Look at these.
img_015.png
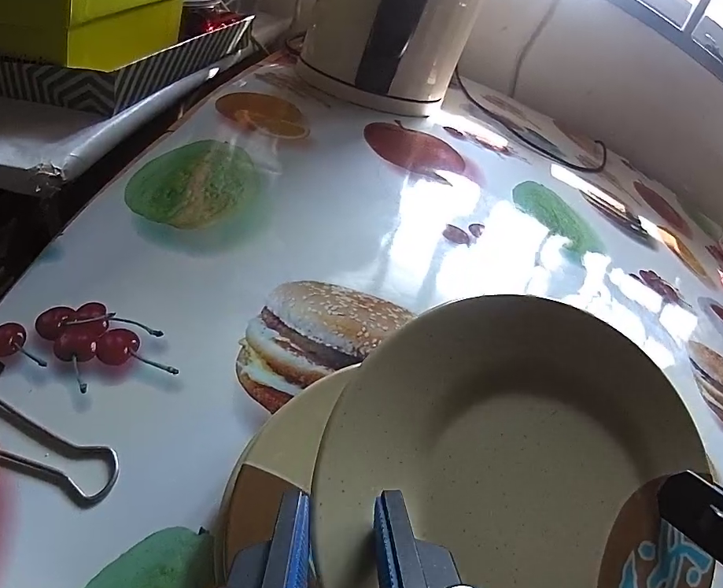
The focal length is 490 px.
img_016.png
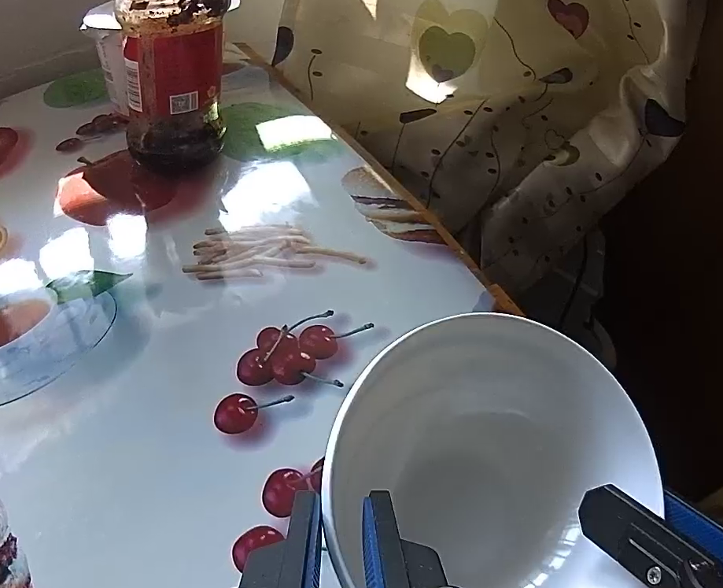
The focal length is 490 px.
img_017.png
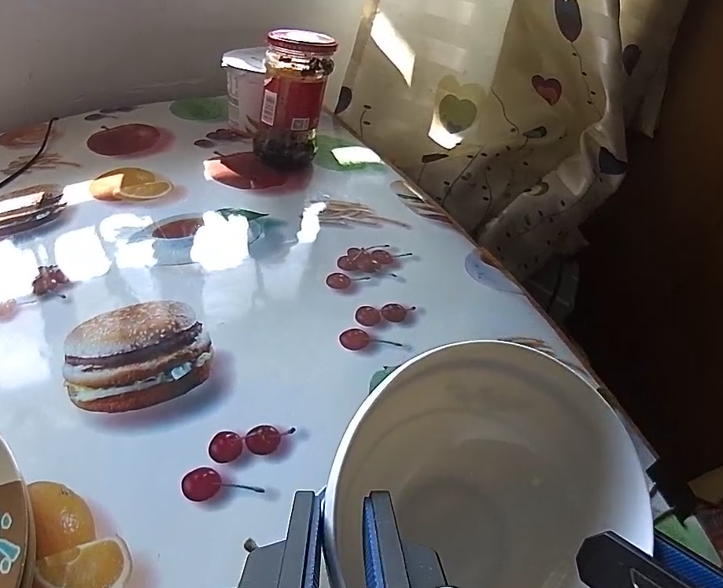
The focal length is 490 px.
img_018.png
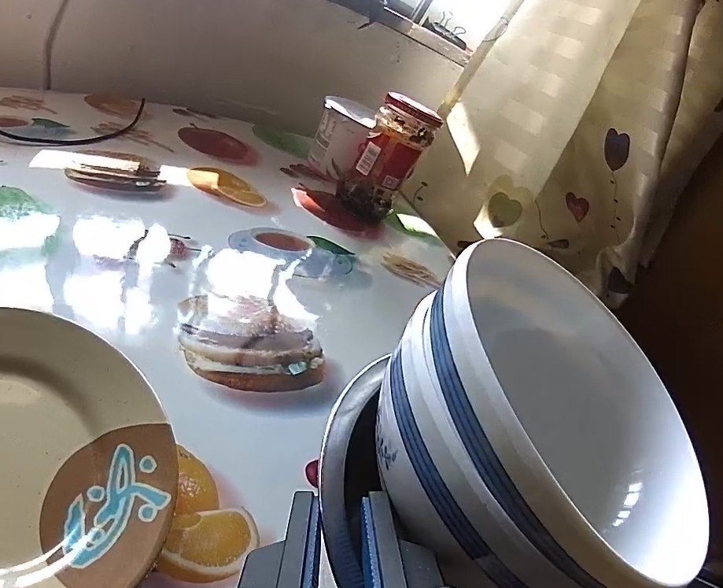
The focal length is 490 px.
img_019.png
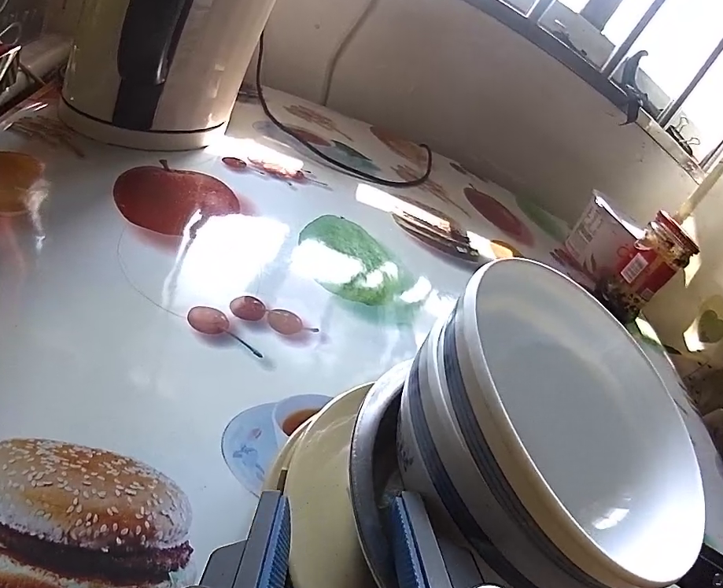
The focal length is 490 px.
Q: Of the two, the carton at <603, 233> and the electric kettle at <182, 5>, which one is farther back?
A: the carton
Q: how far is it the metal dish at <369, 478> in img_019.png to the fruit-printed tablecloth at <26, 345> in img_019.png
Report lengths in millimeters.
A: ~154 millimetres
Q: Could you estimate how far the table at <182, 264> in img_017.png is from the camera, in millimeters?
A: ~336 millimetres
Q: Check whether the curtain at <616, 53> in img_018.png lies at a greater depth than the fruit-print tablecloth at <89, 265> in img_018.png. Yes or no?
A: yes
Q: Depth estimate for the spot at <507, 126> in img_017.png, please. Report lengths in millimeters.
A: ~608 millimetres
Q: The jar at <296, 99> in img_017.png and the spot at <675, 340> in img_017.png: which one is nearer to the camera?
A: the jar at <296, 99> in img_017.png
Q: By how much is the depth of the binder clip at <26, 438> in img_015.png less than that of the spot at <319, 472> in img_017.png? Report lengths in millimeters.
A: 102 millimetres
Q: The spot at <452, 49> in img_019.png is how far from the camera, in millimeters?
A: ~555 millimetres
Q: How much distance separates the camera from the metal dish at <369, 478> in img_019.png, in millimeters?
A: ~125 millimetres
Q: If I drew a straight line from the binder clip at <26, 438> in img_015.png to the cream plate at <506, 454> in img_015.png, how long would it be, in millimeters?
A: ~166 millimetres
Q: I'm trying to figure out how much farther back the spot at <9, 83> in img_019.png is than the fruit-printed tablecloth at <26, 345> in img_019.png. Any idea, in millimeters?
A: ~149 millimetres
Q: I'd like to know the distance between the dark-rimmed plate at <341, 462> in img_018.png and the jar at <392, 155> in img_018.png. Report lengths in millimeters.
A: ~411 millimetres
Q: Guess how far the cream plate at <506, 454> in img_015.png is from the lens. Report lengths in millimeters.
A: ~140 millimetres
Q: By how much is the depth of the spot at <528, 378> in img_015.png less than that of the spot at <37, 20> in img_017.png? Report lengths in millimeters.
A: 269 millimetres
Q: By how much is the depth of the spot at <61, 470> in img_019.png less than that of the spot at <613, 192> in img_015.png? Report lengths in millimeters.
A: 341 millimetres
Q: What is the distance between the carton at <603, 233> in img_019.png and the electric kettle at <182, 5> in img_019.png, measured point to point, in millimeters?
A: ~512 millimetres
